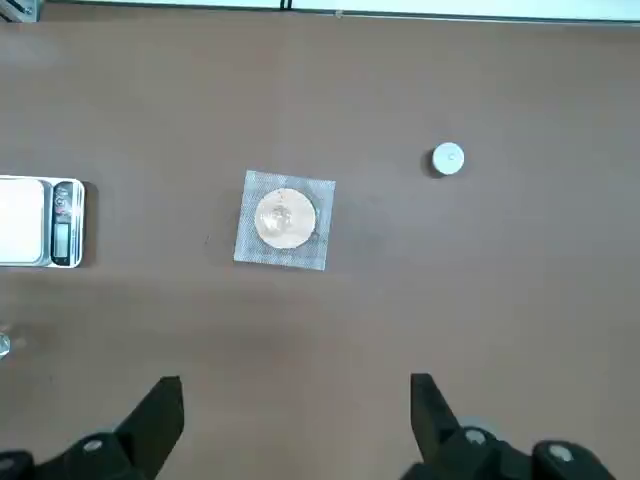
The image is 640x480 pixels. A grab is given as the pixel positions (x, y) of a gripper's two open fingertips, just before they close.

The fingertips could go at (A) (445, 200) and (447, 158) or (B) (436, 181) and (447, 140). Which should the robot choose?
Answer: B

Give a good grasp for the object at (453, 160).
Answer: [[432, 143], [454, 179]]

